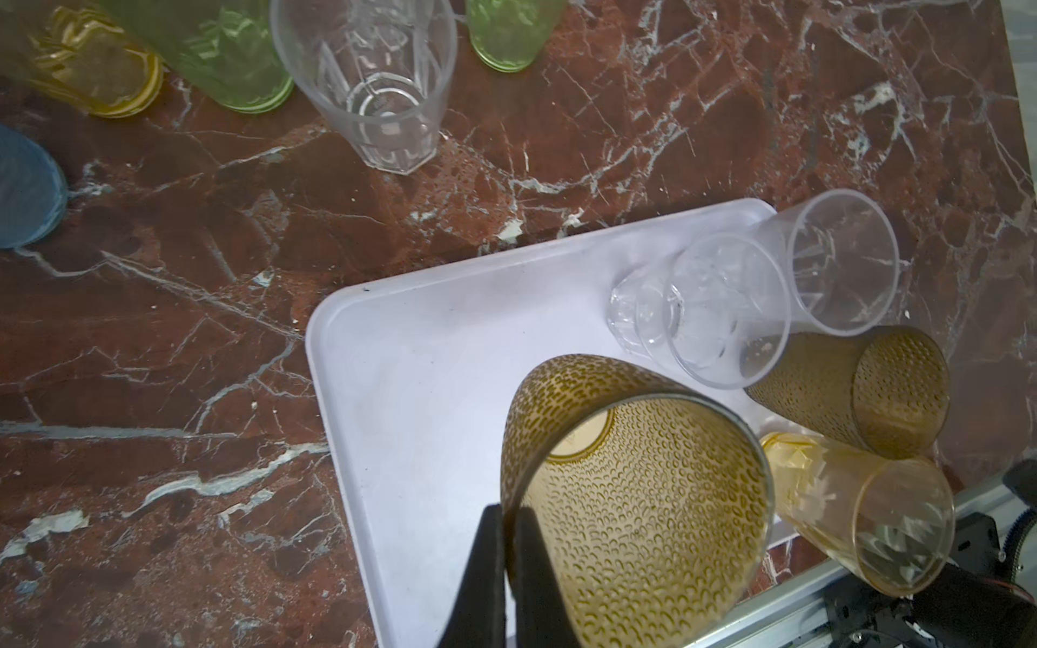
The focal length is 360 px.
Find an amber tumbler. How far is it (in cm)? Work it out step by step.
Position in the image: (826, 385)
Endpoints: (833, 438), (871, 330)
Span in pixels = √((871 − 833)² + (438 − 330)²) = 114 px
True span ≈ 6.7 cm
Distance from the camera = focal length × true span / span in pixels = 360 × 6.7 / 114 = 21.2 cm
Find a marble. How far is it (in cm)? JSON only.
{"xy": [174, 530], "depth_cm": 23.6}
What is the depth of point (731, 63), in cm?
31.4
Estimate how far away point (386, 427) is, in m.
0.26
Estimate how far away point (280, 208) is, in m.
0.25
